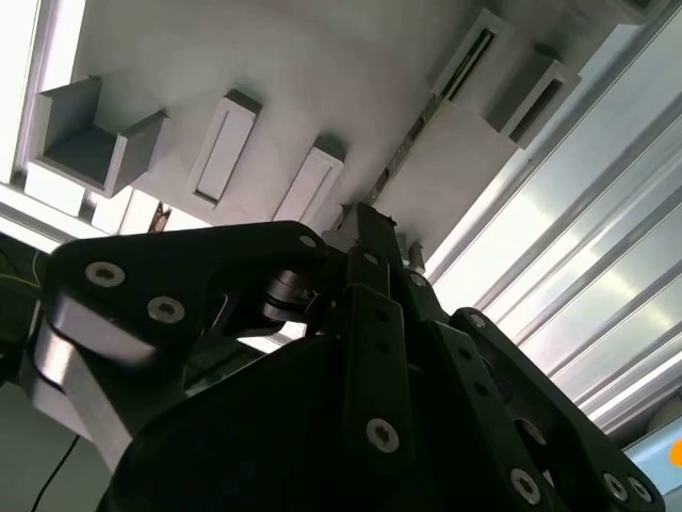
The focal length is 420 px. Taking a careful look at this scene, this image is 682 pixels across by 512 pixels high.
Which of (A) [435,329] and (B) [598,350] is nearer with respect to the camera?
(A) [435,329]

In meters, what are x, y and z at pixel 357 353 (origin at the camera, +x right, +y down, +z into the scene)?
(0.003, 0.019, 0.080)

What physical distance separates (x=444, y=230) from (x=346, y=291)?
14.6 cm

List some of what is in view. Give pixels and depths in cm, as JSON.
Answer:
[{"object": "ram", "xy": [410, 149], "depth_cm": 21.0}]

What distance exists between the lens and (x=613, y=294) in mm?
262

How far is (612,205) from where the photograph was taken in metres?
0.231

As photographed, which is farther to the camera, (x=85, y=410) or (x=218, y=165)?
(x=218, y=165)

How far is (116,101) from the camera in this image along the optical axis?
208 millimetres

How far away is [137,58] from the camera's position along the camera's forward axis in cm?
19.6

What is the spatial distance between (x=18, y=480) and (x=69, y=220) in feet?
4.754

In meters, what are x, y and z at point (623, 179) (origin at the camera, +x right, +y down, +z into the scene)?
(0.152, -0.039, 0.223)

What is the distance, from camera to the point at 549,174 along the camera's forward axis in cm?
22.4

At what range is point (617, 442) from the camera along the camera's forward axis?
331 millimetres

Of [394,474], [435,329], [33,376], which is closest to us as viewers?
[394,474]

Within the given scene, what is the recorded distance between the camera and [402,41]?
0.614 feet

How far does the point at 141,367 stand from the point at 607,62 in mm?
228

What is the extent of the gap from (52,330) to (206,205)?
0.515 ft

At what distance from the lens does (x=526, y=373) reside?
0.107 metres
